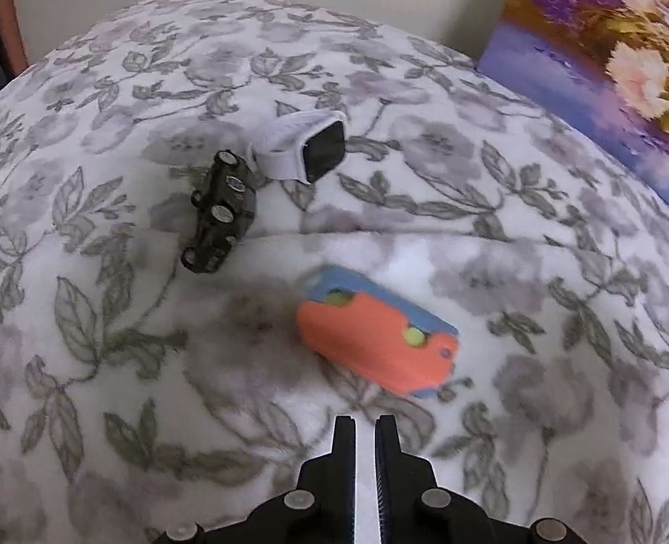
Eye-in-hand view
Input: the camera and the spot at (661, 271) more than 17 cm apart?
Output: Yes.
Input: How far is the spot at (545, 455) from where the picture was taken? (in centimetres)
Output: Roughly 15.0 cm.
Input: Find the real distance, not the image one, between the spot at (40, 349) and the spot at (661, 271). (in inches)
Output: Straight line: 17.4 in.
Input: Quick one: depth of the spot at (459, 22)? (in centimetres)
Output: Looks like 35.7 cm.
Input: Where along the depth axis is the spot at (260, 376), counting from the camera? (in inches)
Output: Somewhere near 6.3 in.
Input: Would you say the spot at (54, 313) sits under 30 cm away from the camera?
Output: Yes.
